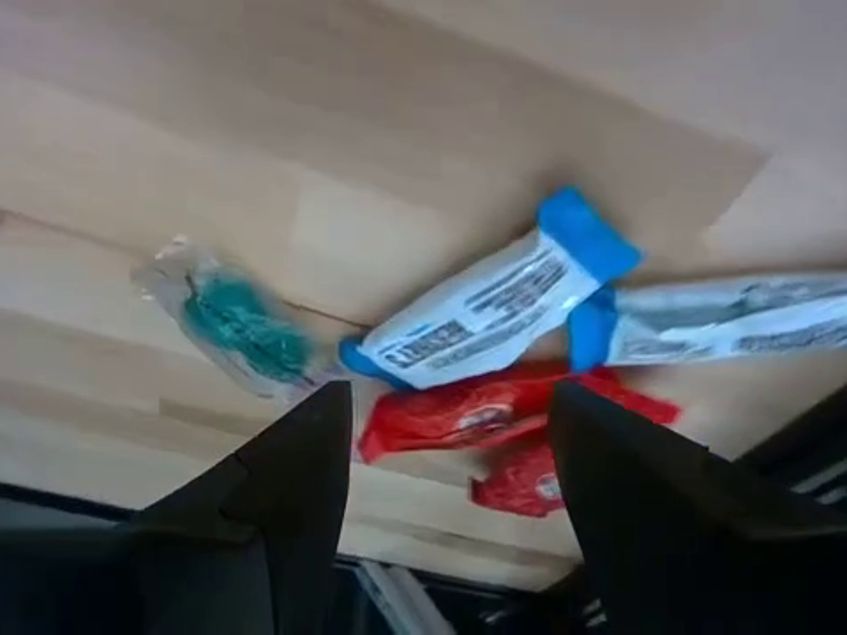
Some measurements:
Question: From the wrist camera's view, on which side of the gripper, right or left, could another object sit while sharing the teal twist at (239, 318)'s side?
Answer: left

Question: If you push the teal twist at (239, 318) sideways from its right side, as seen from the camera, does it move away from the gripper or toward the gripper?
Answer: away from the gripper

